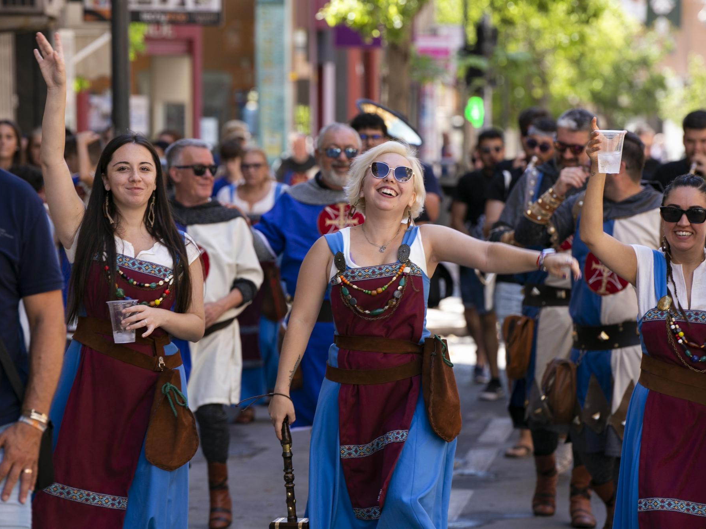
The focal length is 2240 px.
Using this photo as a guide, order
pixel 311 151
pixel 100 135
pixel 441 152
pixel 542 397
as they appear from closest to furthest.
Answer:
pixel 542 397 → pixel 100 135 → pixel 311 151 → pixel 441 152

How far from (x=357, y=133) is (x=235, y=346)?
80.1 inches

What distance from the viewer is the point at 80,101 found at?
35.5 metres

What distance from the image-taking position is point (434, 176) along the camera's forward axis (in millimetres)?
15735

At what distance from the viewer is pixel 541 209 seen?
11.5m

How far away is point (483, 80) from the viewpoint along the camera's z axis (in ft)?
132

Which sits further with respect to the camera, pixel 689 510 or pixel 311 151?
pixel 311 151

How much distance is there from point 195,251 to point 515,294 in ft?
26.8

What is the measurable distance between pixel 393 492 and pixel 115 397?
4.24ft

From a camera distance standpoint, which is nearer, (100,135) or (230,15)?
(100,135)

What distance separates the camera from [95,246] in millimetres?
9208

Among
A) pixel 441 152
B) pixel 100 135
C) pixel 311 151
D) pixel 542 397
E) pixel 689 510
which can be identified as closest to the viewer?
pixel 689 510

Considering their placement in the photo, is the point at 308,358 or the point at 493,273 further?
the point at 308,358

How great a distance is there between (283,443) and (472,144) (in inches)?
1359

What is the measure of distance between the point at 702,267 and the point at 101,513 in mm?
2584

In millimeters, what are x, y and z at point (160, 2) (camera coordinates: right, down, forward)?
(-1906, -2590, 22108)

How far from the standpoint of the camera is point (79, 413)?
8.96 metres

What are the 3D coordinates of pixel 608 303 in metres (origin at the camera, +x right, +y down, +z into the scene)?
(1.31, 0.20, 11.44)

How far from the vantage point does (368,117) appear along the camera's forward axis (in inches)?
585

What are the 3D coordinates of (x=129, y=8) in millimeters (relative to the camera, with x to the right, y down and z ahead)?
(-2011, -2302, 20136)

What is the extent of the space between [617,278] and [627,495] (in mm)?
2746

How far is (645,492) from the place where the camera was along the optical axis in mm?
8641

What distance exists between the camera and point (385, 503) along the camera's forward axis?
28.0ft
